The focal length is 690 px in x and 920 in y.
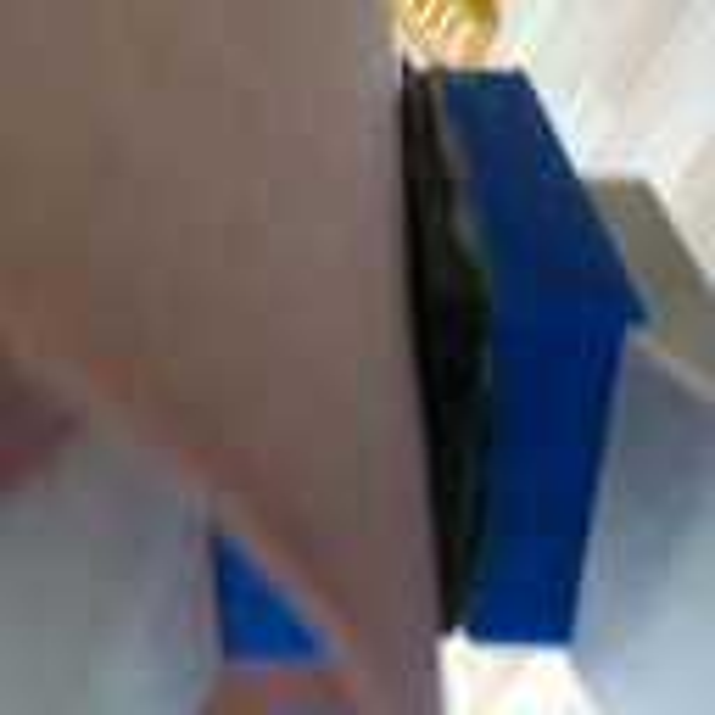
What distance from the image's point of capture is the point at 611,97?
0.56 metres

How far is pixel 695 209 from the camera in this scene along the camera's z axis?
1.925 feet

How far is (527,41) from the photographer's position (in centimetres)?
55.6

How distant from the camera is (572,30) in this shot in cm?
54.8

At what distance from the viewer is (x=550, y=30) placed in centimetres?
55.0

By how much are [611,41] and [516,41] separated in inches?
2.87

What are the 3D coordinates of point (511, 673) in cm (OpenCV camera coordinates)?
(17.9, 27.9, 81.5)

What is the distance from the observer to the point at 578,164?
58.8 cm

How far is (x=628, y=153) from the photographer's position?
1.894 ft

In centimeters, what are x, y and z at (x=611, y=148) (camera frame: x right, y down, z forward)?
(21.0, -12.9, 57.8)

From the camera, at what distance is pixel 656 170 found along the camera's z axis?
57.9 centimetres

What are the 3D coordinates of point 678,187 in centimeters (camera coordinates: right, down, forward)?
(26.8, -10.5, 58.2)

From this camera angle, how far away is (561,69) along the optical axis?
560 mm
